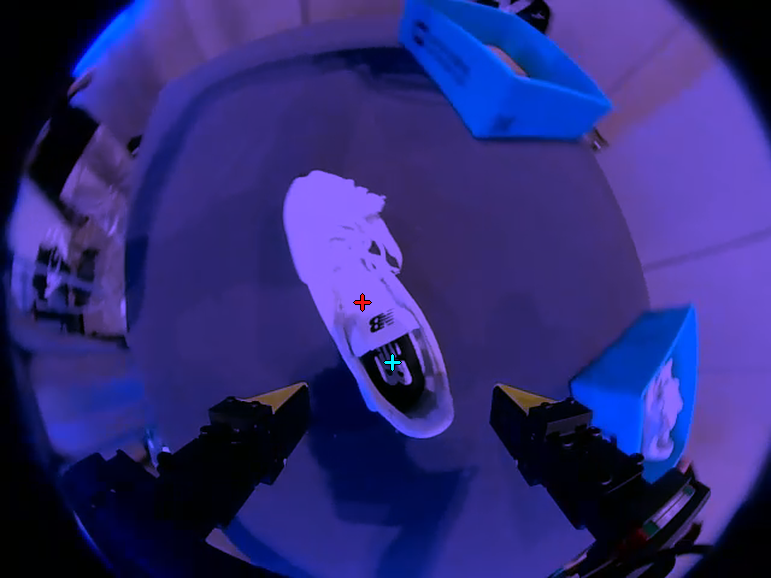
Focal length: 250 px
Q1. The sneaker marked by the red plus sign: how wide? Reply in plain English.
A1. Edge to edge, the sneaker marked by the red plus sign spans 7.3 centimeters.

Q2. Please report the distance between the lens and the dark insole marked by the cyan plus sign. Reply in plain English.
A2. The camera sees the dark insole marked by the cyan plus sign at a depth of 24.9 centimeters.

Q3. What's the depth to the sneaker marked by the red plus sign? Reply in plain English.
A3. Seen from the camera, the sneaker marked by the red plus sign lies at a depth of 19.1 centimeters.

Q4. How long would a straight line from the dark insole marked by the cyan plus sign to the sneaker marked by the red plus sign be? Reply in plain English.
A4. The dark insole marked by the cyan plus sign and the sneaker marked by the red plus sign are 8.7 centimeters apart.

